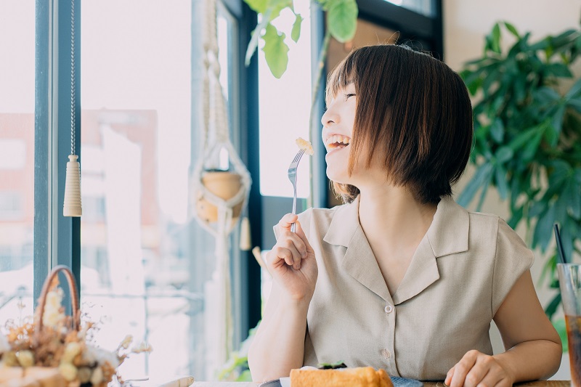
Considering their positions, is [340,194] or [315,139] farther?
[315,139]

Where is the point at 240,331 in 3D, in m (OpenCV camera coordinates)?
(-0.23, 0.62, 2.60)

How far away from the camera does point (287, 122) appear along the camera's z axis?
111 inches

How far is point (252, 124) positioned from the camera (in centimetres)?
265

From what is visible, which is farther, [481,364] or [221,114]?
[221,114]

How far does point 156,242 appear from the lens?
218 cm

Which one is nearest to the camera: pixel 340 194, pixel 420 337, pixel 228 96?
pixel 420 337

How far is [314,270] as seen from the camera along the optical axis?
3.62 feet

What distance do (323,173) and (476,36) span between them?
1.55 m

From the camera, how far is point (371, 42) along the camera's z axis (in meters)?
3.15

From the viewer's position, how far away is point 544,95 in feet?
9.64

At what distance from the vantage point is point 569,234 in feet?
8.80

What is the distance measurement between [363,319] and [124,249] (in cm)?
117

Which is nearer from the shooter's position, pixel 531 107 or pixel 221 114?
pixel 221 114

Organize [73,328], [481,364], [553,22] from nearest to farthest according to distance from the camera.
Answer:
[73,328]
[481,364]
[553,22]

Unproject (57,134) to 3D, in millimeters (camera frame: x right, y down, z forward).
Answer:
(-504, -127, 1239)

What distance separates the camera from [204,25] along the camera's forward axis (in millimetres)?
2113

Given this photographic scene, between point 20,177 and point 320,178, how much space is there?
192cm

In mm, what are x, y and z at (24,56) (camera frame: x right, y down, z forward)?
(-556, -287, 1198)

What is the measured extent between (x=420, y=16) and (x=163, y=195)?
215 cm

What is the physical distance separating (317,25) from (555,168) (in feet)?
4.60

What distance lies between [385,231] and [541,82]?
7.62 ft

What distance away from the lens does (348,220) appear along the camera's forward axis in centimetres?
126
